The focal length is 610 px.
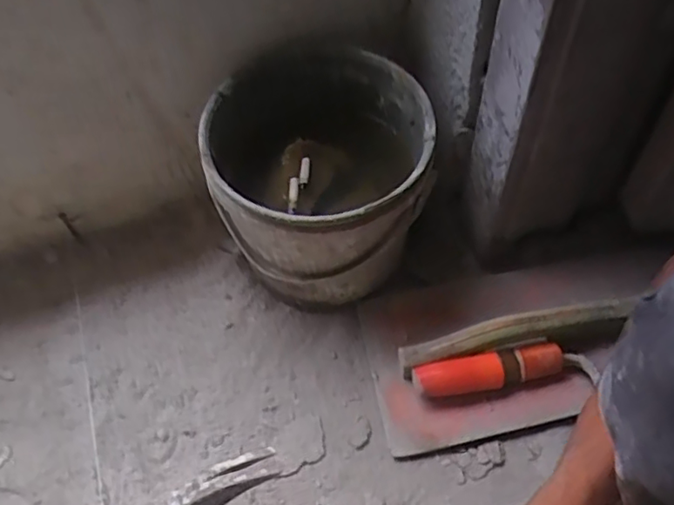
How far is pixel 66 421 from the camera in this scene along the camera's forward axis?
579mm

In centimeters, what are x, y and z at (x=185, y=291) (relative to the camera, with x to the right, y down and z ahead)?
(-16.4, 4.2, 65.7)

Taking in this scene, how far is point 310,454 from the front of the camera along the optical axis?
54.9cm

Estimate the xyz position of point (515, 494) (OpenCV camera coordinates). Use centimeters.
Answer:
(15.3, 20.9, 52.1)

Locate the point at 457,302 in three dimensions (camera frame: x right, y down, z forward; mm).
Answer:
(124, 52, 625)

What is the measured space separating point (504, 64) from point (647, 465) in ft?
1.117

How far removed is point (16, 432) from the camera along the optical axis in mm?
584

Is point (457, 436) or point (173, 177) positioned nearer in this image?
point (457, 436)

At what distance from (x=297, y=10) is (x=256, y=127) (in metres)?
0.119

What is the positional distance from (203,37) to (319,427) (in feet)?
1.232

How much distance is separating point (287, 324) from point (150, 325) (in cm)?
14.4

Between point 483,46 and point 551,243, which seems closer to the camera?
point 483,46

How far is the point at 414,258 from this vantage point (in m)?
0.652

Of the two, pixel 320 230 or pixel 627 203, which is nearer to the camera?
pixel 320 230

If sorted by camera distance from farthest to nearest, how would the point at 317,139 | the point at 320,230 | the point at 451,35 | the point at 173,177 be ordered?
the point at 173,177 → the point at 317,139 → the point at 451,35 → the point at 320,230

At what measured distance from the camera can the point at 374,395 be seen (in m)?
0.570

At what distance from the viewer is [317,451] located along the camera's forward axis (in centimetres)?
54.9

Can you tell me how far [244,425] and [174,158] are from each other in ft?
0.950

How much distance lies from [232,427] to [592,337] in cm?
34.5

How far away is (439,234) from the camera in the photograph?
0.657 metres

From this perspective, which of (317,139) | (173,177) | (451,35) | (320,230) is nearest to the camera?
(320,230)

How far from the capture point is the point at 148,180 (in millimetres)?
662

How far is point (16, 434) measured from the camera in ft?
1.909
